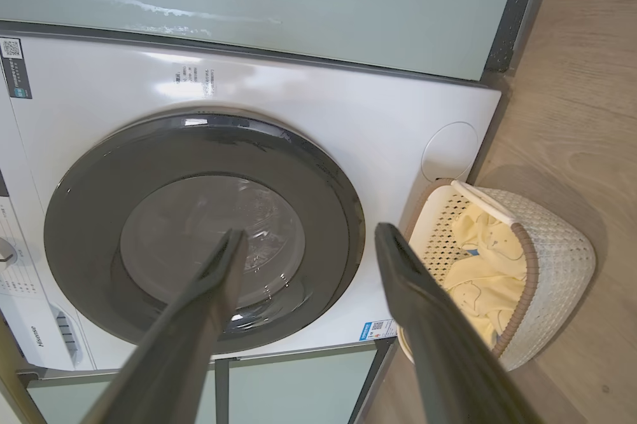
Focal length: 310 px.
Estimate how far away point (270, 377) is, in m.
0.724
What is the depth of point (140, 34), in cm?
35.6
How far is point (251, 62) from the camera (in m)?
0.391
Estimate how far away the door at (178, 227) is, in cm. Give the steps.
True span ≈ 45.7 cm
Endpoints: (47, 210), (363, 251)
Span in pixels = √((363 - 47)² + (251 - 210)²) = 319 px
Depth = focal length · true span / span in pixels = 310 · 45.7 / 319 = 44.4 cm
